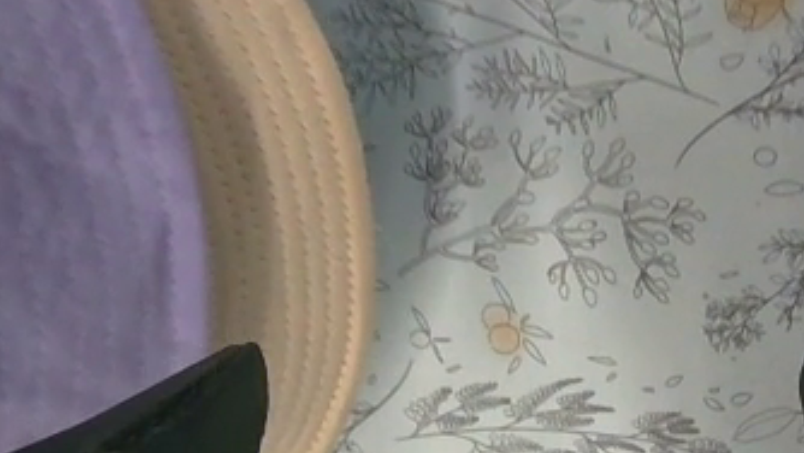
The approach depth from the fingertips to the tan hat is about 3 inches.
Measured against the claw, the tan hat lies left.
